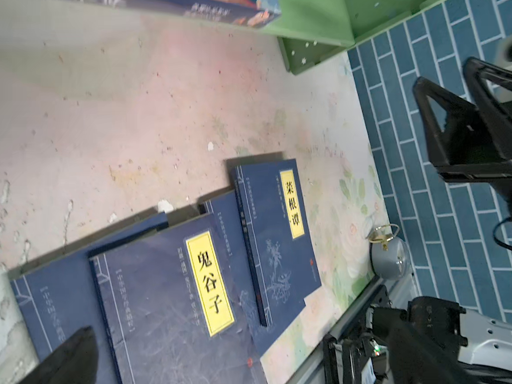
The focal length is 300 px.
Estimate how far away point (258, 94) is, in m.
0.471
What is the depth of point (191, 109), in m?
0.367
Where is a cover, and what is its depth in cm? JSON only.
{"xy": [54, 290], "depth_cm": 22.6}
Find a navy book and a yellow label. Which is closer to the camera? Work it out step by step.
Navy book: at (187, 358), depth ≈ 27.5 cm
Yellow label: at (198, 244), depth ≈ 31.0 cm
Depths: 27.5 < 31.0
Answer: navy book
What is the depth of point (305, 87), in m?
0.582
